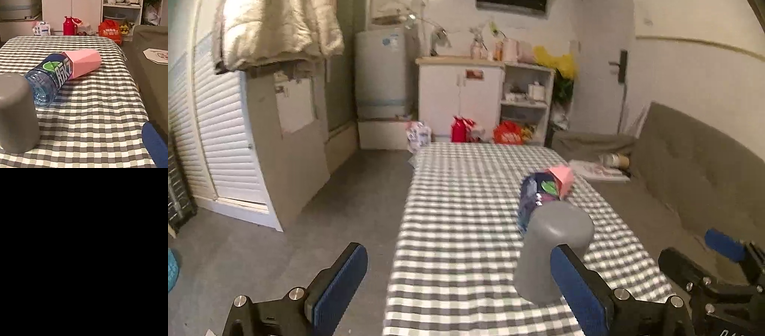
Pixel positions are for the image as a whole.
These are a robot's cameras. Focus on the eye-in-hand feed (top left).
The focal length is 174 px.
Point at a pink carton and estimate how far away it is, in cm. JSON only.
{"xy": [85, 62], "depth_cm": 38.1}
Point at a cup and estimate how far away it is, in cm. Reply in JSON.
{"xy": [12, 112], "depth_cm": 19.1}
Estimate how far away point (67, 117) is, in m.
0.293
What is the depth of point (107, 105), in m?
0.317
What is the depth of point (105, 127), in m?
0.271
